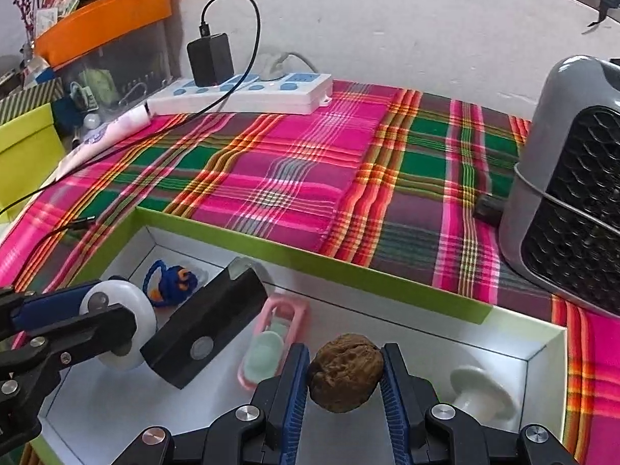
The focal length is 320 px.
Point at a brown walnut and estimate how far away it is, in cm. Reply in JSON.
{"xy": [346, 378], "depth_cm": 10.0}
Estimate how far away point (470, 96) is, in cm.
37.1
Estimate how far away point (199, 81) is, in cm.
31.0
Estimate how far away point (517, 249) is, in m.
0.15
